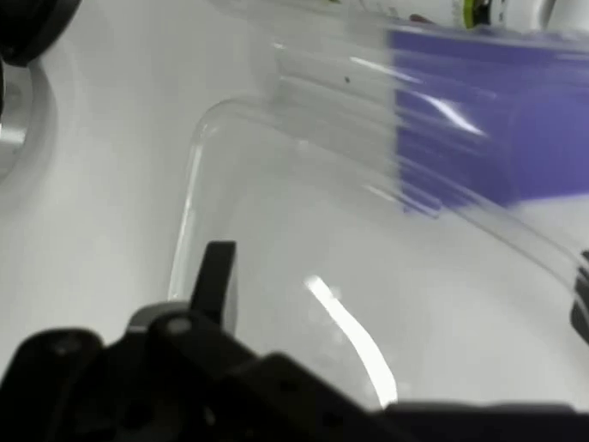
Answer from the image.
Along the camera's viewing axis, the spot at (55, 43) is 351 mm out.
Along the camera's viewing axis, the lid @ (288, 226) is 246 mm out.
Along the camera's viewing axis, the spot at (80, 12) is 337 mm out.
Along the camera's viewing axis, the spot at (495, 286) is 197 mm out.
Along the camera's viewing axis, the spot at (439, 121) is 210 mm out.
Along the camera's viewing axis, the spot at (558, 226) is 186 mm out.
